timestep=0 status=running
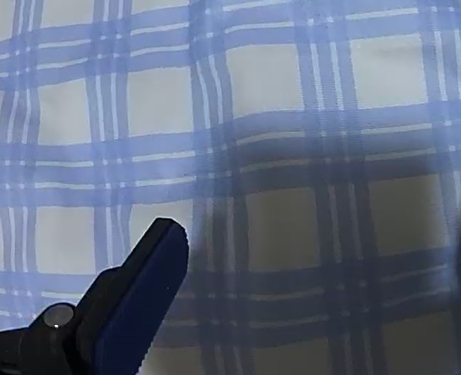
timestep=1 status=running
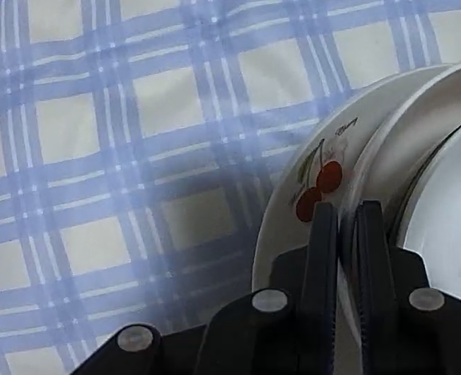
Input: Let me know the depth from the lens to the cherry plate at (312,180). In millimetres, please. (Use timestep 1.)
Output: 160 mm
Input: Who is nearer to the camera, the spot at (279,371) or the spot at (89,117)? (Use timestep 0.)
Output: the spot at (279,371)
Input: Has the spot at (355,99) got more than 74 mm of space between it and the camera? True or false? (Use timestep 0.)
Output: true
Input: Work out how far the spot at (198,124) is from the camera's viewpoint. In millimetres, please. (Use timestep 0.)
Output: 176 mm
